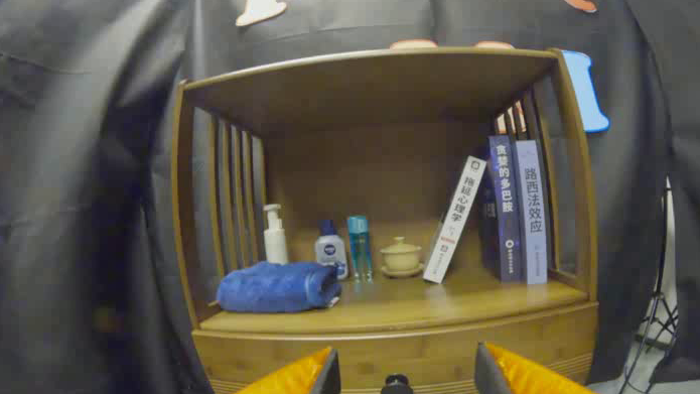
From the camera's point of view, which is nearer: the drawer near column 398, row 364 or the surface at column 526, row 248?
The drawer near column 398, row 364 is closer.

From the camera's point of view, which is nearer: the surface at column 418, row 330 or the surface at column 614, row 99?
The surface at column 418, row 330 is closer.

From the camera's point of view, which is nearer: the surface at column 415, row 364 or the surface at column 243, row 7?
The surface at column 415, row 364 is closer.

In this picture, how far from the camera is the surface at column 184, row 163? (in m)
Roughly 0.426 m.

